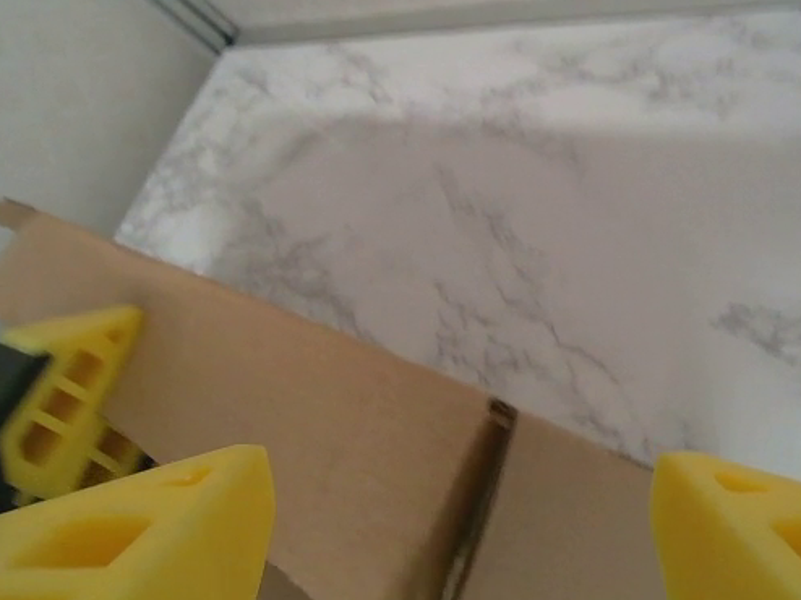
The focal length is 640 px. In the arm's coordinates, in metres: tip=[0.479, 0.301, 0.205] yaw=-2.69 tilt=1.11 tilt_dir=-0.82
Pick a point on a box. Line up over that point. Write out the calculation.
Box: at (432, 500)
Spot straight below the gripper: (578, 528)
Error right in the picture ~ -0.025 m
Error up in the picture ~ 0.006 m
Picture right, in the arm's axes = (cos(yaw), sin(yaw)) = (cos(-2.69), sin(-2.69)) = (-0.900, -0.436)
Picture up, in the arm's axes = (-sin(yaw), cos(yaw)) = (0.436, -0.900)
Move = error right * picture right + error up * picture up = -0.025 * (-0.900, -0.436) + 0.006 * (0.436, -0.900) = (0.025, 0.005) m
Goal = tip + move = (0.479, 0.301) + (0.025, 0.005) = (0.504, 0.306) m
Distance to move = sqrt(0.025**2 + 0.005**2) = 0.025 m
Lined up before moving (within 0.02 m)? 0.025 >= 0.02, so no
